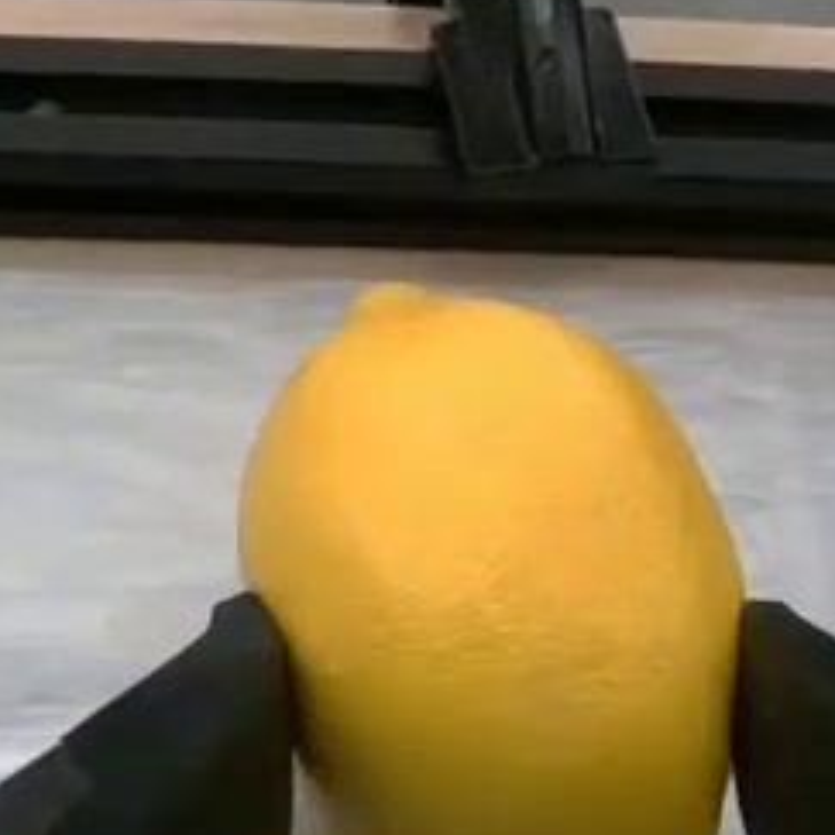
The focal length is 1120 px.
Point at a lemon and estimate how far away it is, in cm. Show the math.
Position in the image: (486, 548)
Edges: (276, 620), (732, 656)
Span in pixels = sqrt((732 - 276)**2 + (656 - 620)**2) = 457 px
True span ~ 3.9 cm
Distance = focal length * true span / span in pixels = 1120 * 3.9 / 457 = 9.6 cm
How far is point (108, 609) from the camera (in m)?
0.14
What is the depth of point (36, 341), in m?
0.15
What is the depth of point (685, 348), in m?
0.15
